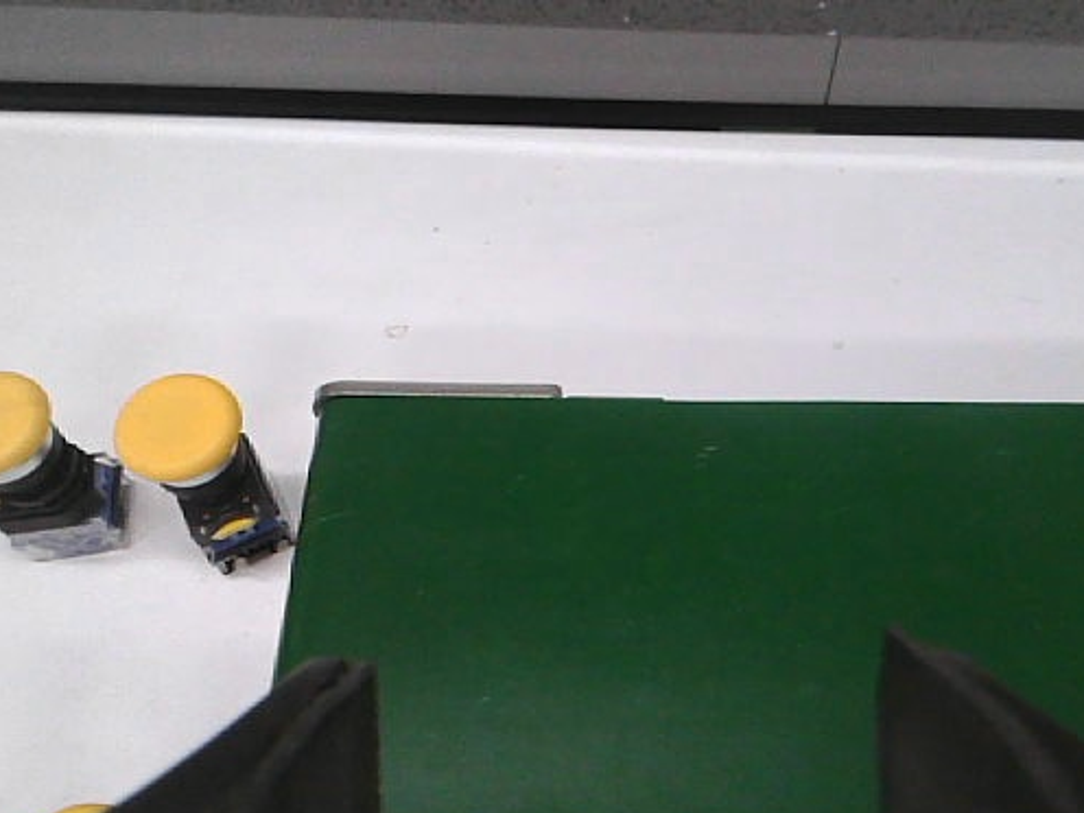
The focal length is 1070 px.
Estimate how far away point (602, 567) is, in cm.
31.5
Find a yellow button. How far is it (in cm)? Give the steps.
Position in the image: (178, 427)
Edges: (116, 429), (239, 429)
Span in pixels = 239 - 116 = 123 px
Actual span ≈ 3.6 cm
Distance = focal length * actual span / span in pixels = 1070 * 3.6 / 123 = 31.3 cm
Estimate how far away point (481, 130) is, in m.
0.485
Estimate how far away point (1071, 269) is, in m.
0.446
